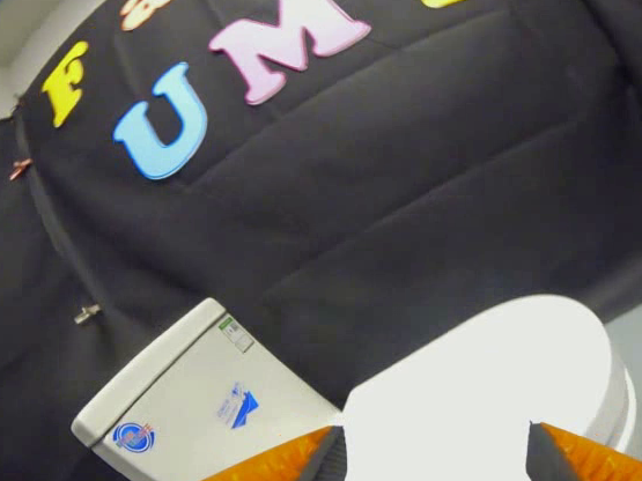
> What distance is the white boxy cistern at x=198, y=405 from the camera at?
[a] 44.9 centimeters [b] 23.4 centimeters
a
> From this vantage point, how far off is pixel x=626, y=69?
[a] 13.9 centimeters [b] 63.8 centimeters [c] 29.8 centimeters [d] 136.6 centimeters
b
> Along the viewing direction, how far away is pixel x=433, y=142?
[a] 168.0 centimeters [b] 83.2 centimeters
b
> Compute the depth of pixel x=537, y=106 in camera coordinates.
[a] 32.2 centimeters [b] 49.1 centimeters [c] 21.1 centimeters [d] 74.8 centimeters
d
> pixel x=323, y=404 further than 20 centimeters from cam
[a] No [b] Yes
b
